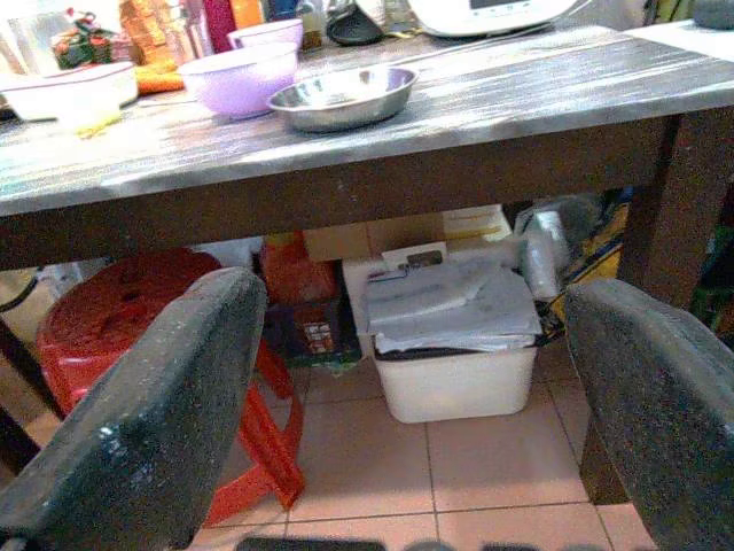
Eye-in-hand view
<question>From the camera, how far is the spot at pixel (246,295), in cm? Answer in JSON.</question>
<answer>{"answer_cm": 9.0}</answer>
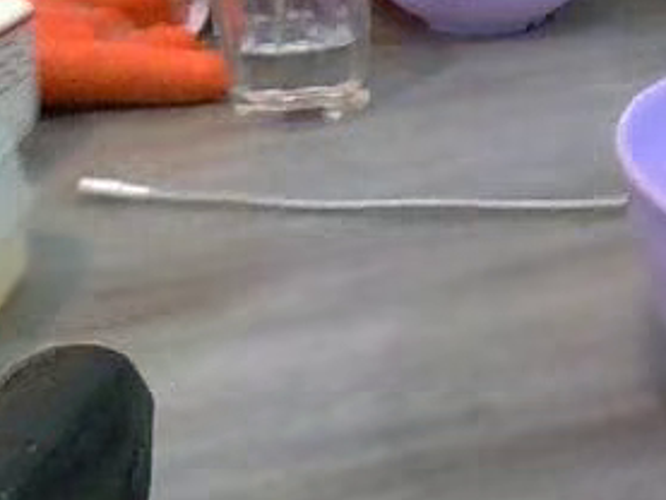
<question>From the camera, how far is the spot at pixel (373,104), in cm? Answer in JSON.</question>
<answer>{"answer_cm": 39.0}</answer>
